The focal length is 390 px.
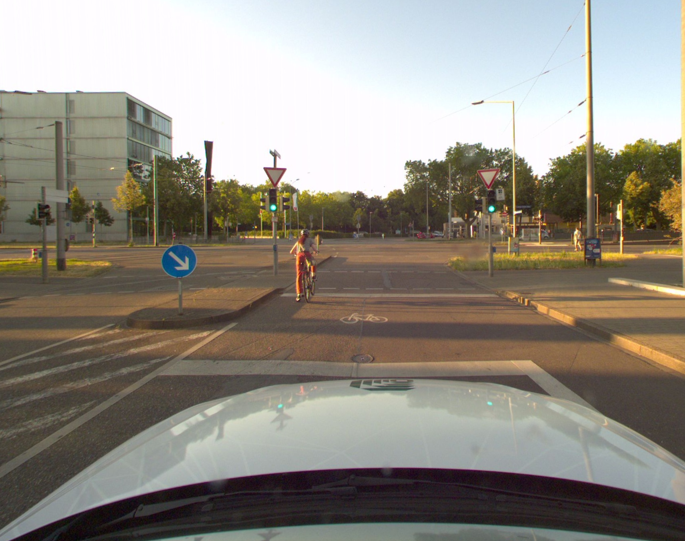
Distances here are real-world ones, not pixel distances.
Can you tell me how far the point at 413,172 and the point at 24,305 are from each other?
59811 millimetres

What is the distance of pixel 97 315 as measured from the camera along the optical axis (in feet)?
28.1

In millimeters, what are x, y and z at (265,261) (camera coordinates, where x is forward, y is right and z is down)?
(22518, -4254, -592)

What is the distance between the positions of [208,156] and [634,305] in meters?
74.3

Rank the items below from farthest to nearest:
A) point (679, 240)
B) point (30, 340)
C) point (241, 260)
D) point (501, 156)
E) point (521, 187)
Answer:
point (501, 156), point (521, 187), point (241, 260), point (679, 240), point (30, 340)

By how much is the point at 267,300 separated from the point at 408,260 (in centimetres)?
1350

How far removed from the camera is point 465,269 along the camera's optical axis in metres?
16.2

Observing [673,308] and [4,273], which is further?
[4,273]

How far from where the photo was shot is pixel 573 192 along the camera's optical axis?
5579 centimetres

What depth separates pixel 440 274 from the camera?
49.0 ft

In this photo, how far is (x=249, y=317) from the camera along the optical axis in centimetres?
766

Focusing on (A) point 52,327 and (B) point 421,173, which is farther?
(B) point 421,173

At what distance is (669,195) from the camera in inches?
372

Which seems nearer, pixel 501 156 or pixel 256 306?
pixel 256 306

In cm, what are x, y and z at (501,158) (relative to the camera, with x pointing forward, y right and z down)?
(6274, 2737, -1898)

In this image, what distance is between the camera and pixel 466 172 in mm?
60304

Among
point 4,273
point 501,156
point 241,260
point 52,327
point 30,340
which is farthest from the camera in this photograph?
point 501,156

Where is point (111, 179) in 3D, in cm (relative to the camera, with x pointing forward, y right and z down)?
(7131, -4036, -1615)

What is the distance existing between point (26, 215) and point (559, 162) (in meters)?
96.3

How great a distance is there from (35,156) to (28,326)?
8320 centimetres

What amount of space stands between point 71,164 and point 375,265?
7487 centimetres

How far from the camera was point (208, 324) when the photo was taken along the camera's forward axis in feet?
23.3

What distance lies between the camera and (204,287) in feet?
40.1
